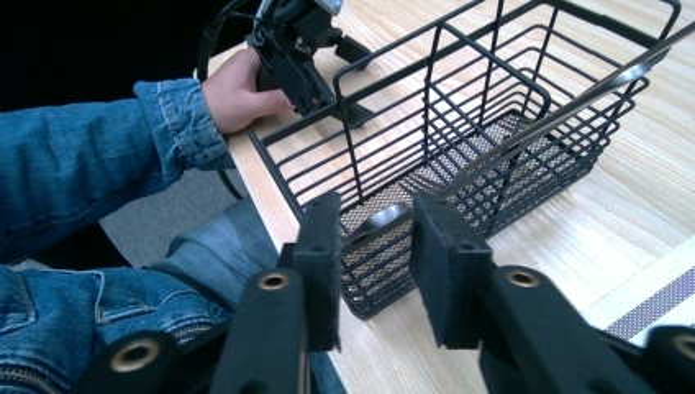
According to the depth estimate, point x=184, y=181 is 129.1 cm from the camera.
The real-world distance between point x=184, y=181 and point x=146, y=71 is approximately 38.3 cm.
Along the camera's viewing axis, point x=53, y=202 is 33.5 cm out.
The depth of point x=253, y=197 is 34.2 cm.
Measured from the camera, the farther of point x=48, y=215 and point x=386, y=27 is point x=386, y=27.
